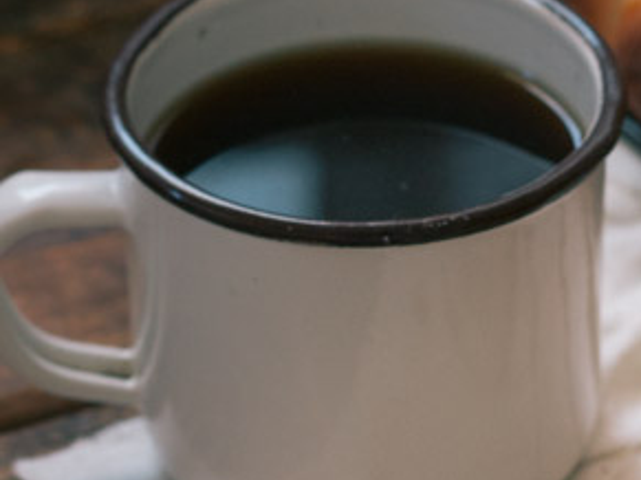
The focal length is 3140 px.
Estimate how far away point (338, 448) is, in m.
0.49
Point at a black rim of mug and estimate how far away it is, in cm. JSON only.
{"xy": [364, 227], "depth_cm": 46.4}
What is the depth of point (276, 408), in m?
0.49
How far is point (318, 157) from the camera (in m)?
0.51
